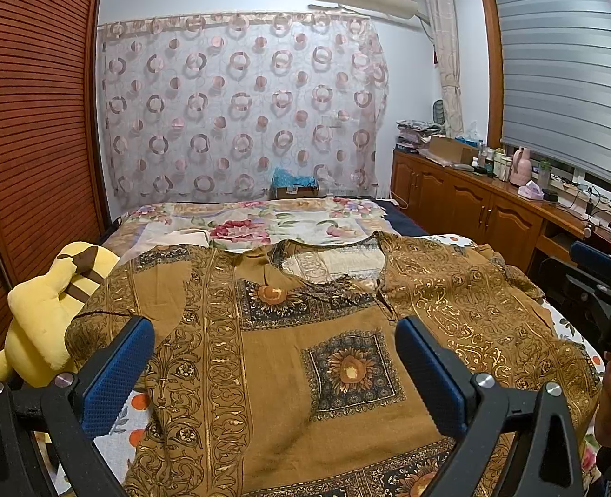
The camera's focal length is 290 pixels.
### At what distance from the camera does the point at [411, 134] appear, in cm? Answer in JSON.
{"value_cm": 207.8}

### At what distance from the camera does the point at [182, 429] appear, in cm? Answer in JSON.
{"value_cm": 19.3}

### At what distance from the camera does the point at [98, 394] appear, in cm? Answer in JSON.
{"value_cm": 5.7}

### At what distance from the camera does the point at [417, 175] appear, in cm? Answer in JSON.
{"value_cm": 206.9}

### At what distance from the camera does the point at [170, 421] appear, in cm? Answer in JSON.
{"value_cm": 19.5}

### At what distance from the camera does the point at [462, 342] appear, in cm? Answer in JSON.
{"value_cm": 30.4}

